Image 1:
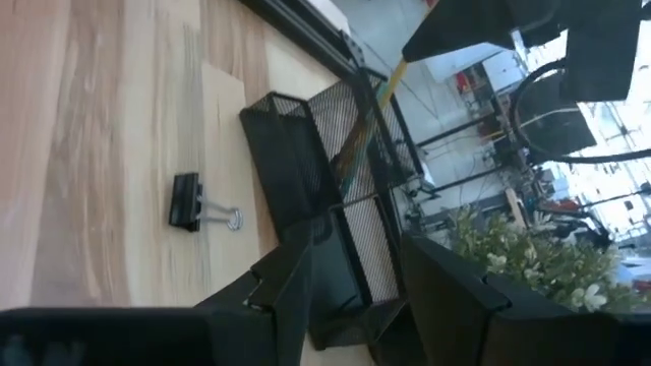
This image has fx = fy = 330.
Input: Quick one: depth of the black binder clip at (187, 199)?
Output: 20.0 cm
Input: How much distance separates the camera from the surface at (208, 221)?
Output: 21.9 cm
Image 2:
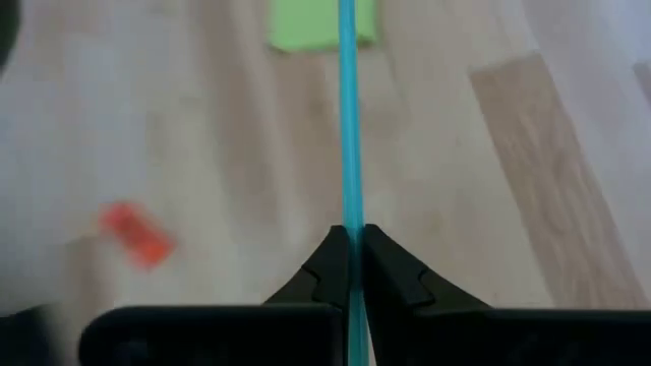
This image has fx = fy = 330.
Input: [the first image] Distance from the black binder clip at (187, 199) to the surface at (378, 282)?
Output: 23.6 cm
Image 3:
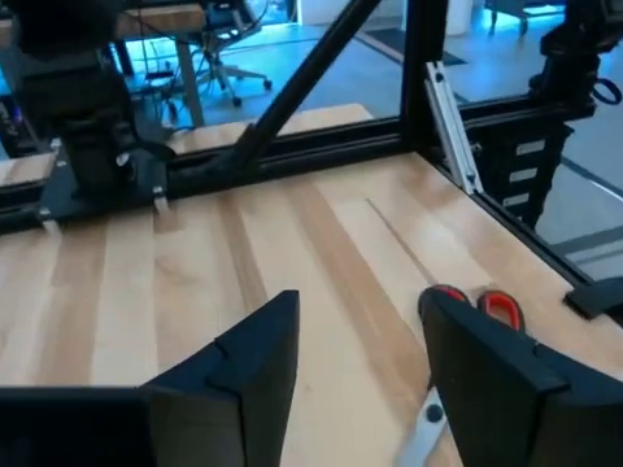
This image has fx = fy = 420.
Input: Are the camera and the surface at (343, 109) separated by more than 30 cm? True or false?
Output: true
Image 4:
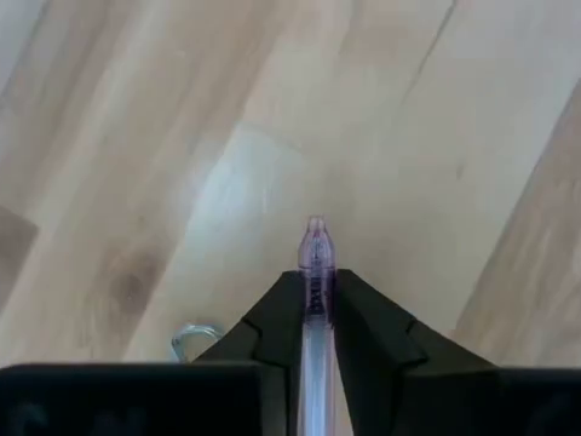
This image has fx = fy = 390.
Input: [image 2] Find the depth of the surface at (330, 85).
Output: 21.9 cm
